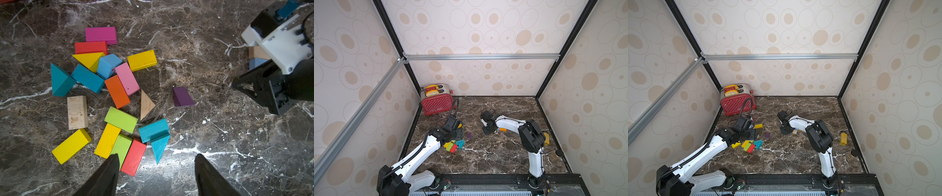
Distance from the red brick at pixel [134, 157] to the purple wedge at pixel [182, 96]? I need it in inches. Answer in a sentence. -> The purple wedge at pixel [182, 96] and the red brick at pixel [134, 157] sit about 5.9 in from each other.
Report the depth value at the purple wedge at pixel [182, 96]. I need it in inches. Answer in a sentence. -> Measured from the camera, the purple wedge at pixel [182, 96] is 9.0 in away.
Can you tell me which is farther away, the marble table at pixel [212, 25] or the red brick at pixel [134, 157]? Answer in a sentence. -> Comparing how far the marble table at pixel [212, 25] and the red brick at pixel [134, 157] are from the camera, the farther is the marble table.
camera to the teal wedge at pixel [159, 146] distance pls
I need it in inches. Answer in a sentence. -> The range from the camera to the teal wedge at pixel [159, 146] is 8.2 in.
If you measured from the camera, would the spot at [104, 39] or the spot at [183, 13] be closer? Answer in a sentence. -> Looking at the spot at [104, 39] and the spot at [183, 13], the camera sits closer to the spot at [104, 39].
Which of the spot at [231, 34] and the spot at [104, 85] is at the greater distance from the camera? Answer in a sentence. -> Of the spot at [231, 34] and the spot at [104, 85], the one with the larger depth is the spot at [231, 34].
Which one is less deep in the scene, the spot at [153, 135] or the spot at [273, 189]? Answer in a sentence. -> Out of the spot at [153, 135] and the spot at [273, 189], closest to the camera is the spot at [153, 135].
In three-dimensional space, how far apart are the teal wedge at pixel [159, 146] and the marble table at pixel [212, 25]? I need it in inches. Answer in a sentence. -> Taking depth into account, the teal wedge at pixel [159, 146] and the marble table at pixel [212, 25] are 11.8 in apart.
